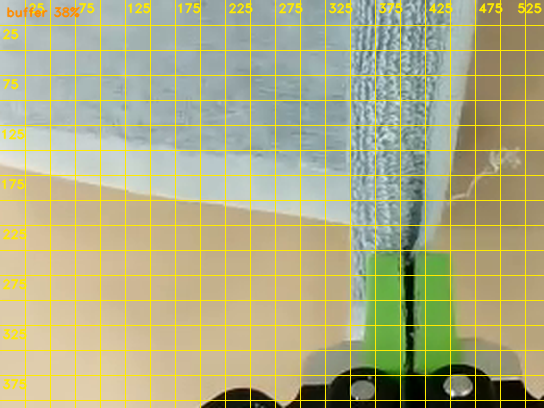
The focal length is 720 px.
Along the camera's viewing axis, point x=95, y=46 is 251 mm out.
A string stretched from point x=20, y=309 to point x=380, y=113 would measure 229 mm.
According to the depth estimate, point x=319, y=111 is 234 mm from the camera.
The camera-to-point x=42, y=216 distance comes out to 295 mm.
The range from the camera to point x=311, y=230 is 254 mm.
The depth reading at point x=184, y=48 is 240 mm.
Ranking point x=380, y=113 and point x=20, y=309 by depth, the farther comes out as point x=20, y=309.
